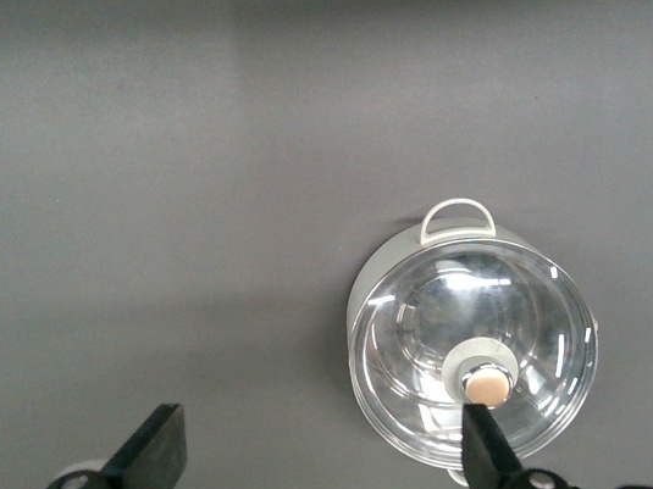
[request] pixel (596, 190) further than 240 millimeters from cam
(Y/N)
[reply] Y
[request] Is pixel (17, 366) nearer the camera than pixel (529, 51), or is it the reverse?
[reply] pixel (529, 51)
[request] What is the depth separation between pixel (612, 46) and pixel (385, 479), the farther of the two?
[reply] ~113 millimeters
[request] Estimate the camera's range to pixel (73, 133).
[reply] ~566 millimeters
